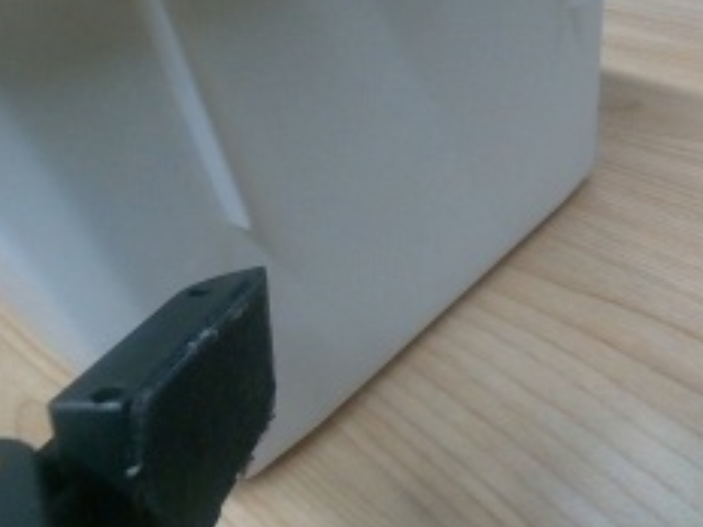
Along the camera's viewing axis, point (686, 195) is 19.8 cm out.
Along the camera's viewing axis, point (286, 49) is 11.1 cm out.
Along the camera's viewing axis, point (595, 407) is 14.9 cm out.
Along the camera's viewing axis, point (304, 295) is 13.8 cm out.
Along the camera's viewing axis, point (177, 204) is 11.0 cm out.
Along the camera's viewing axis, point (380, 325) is 16.0 cm out.
